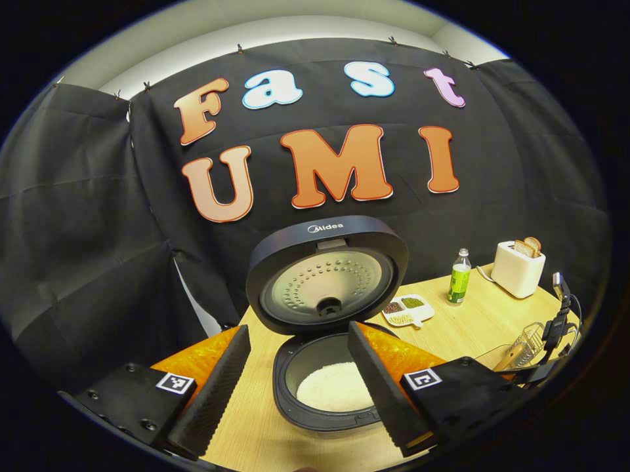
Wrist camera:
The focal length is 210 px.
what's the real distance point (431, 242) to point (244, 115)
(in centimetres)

My estimate is 92.8 cm.

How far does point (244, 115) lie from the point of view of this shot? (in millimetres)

Estimated at 670 mm.

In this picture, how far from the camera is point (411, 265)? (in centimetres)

Around 77.1 cm.

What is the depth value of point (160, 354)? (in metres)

The camera is 0.583 m from point (160, 354).

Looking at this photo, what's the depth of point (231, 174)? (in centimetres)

It's about 74.4 cm away.

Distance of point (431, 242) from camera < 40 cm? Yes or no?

No

